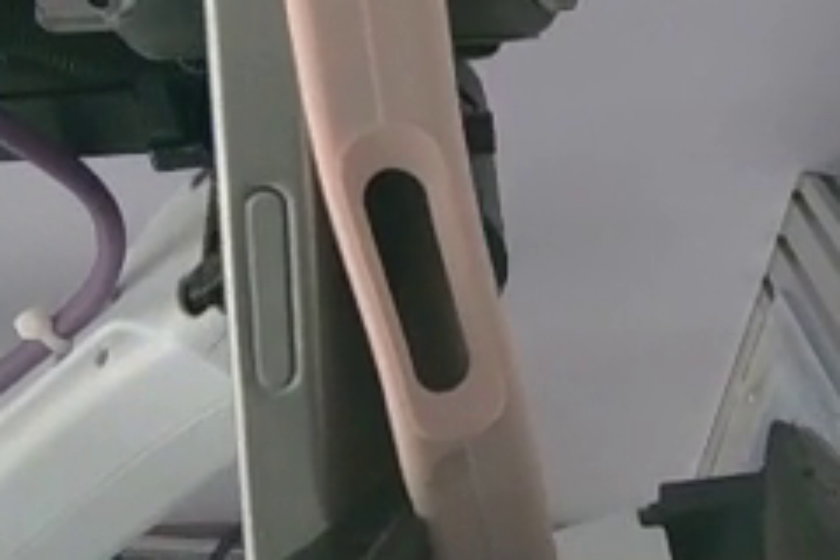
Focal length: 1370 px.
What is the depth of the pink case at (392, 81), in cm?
10.7
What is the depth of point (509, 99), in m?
0.721
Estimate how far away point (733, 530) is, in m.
0.487
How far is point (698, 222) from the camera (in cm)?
78.9
